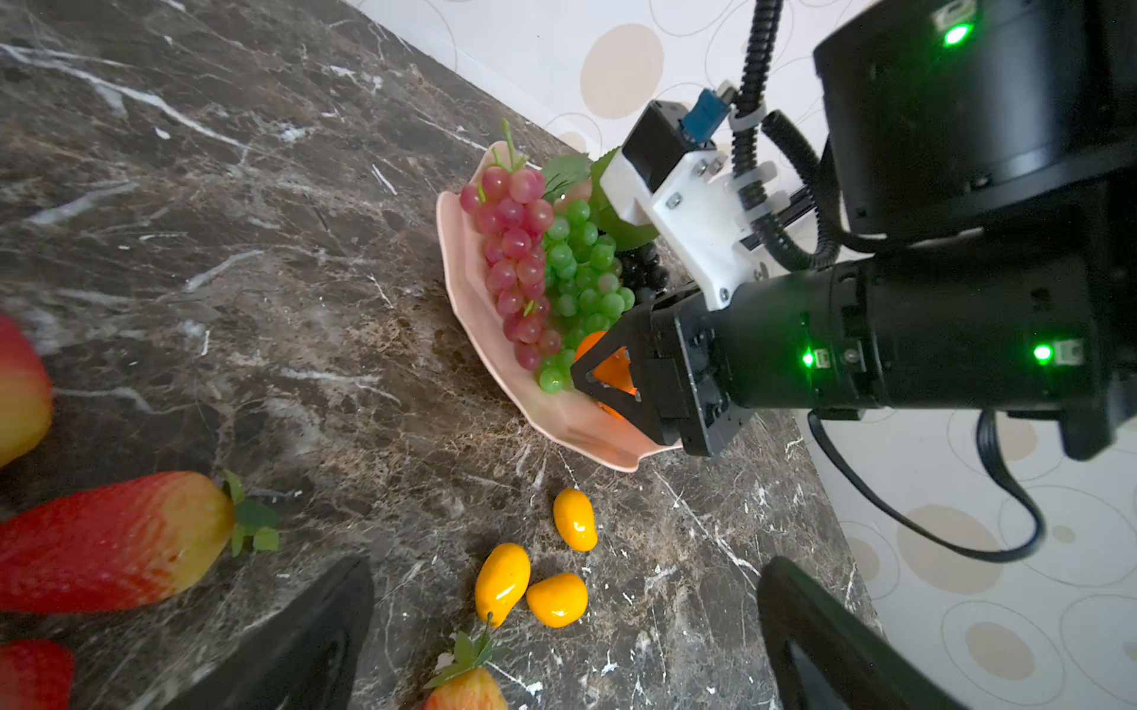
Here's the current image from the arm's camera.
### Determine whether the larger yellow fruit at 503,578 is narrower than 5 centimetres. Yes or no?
yes

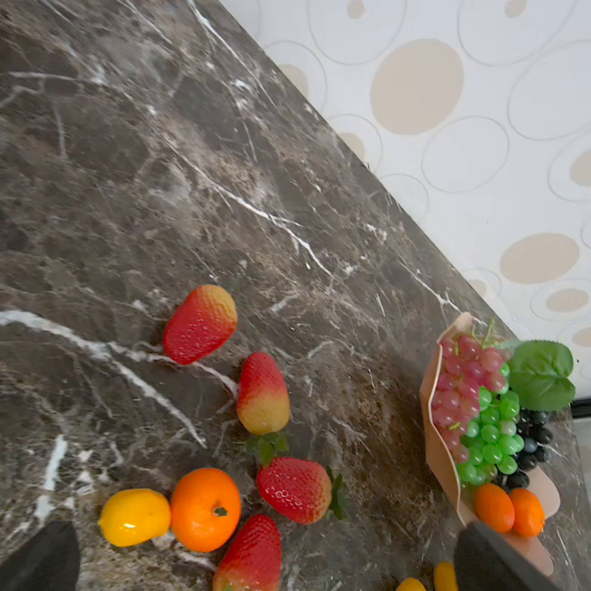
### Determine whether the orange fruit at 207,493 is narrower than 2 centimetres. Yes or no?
no

